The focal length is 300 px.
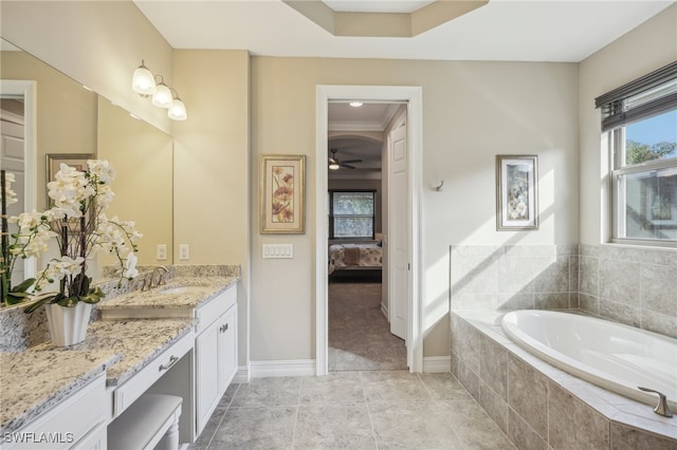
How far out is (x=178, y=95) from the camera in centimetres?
247

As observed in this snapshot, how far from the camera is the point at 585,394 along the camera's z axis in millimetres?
1357

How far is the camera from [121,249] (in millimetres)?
1409

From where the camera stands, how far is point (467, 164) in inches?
104

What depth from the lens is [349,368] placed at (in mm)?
2676

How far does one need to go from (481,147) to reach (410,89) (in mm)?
820

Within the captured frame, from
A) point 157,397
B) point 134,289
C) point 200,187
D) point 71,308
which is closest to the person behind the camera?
point 71,308

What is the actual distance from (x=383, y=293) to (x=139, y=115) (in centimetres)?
347

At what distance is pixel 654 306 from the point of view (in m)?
2.07

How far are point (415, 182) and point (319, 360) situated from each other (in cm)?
176

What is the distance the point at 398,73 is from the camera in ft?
8.57

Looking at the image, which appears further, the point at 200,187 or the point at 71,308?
the point at 200,187

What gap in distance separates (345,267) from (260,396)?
13.3 feet

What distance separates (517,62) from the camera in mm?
2668

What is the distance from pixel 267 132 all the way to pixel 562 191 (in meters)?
2.71

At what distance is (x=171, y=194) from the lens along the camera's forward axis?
242 centimetres

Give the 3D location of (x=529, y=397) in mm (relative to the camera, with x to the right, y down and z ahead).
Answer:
(1075, 974, 1664)

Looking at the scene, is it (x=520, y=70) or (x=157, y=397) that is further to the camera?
(x=520, y=70)

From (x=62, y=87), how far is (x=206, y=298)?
131cm

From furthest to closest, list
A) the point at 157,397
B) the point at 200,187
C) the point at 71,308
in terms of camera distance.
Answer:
1. the point at 200,187
2. the point at 157,397
3. the point at 71,308

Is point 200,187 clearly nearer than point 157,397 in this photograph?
No

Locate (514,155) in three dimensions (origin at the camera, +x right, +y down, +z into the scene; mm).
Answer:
(1582, -622, 2654)

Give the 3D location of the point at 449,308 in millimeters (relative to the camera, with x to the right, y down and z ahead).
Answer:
(987, 751, 2639)
